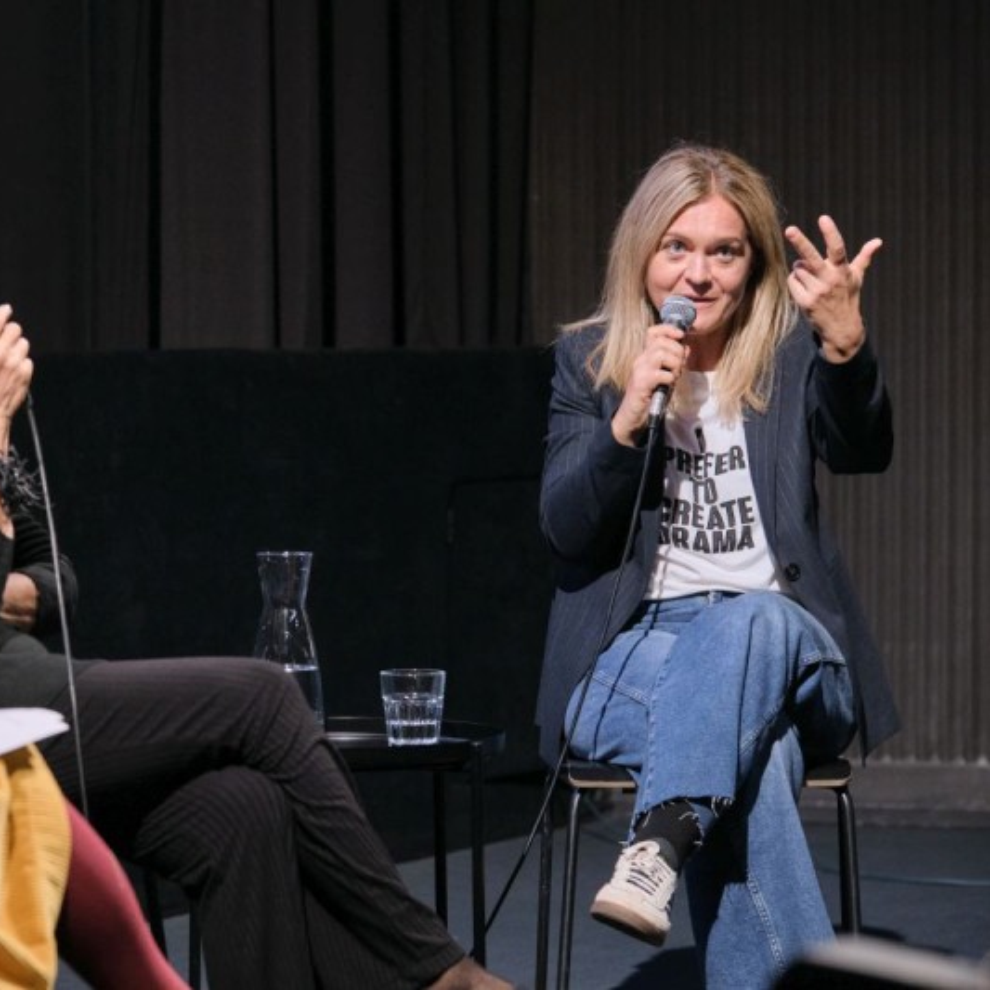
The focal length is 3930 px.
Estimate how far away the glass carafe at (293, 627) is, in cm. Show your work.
Edges: (307, 551), (320, 726)
Real span: about 24.8 cm
Span in pixels = sqrt((320 - 307)^2 + (726 - 551)^2) = 175 px
Depth = focal length * real span / span in pixels = 3930 * 24.8 / 175 = 556.9 cm
